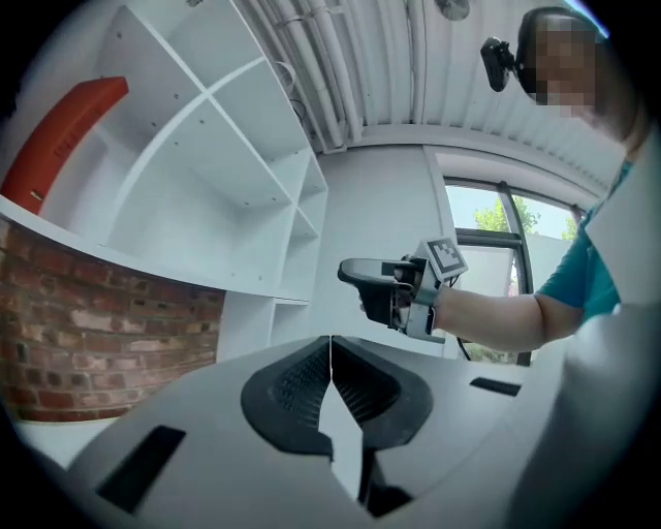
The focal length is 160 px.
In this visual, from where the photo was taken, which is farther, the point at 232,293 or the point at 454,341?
the point at 454,341

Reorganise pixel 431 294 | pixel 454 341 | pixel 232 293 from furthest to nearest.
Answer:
1. pixel 454 341
2. pixel 232 293
3. pixel 431 294

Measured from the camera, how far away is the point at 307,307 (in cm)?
69.7

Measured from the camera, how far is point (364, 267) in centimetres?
22.4

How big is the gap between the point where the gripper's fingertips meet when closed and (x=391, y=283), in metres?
0.132

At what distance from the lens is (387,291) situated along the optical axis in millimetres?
227

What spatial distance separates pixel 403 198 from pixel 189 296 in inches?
54.08

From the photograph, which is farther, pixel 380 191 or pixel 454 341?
pixel 380 191

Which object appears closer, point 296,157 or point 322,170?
point 296,157

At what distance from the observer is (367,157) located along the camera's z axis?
1.277 m

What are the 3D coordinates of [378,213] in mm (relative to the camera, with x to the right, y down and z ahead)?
(362, -369, 1096)

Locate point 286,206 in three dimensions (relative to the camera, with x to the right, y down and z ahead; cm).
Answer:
(-14.9, -19.8, 51.3)

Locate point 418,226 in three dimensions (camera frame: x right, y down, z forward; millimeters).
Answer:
(622, -254, 987)

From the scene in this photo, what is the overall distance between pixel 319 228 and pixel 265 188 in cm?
38.6

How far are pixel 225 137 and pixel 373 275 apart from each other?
1.409ft

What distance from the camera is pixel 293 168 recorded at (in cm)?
56.9

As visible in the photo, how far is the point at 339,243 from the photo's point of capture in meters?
1.117

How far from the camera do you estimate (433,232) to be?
949 mm

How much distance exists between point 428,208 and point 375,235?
1.496ft

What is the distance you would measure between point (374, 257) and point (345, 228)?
30.6 centimetres

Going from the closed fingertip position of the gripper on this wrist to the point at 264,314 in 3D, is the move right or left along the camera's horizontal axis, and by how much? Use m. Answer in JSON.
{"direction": "left", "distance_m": 0.206}

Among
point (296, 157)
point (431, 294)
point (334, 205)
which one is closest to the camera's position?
point (431, 294)

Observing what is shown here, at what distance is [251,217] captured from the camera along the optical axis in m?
0.547

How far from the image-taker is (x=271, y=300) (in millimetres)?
451

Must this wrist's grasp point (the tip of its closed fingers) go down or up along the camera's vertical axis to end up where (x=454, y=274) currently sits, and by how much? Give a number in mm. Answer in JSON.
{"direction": "up", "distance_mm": 37}

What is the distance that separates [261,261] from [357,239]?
0.756m

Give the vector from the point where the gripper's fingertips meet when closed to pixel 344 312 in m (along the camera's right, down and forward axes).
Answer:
(0.088, 0.266, 0.868)
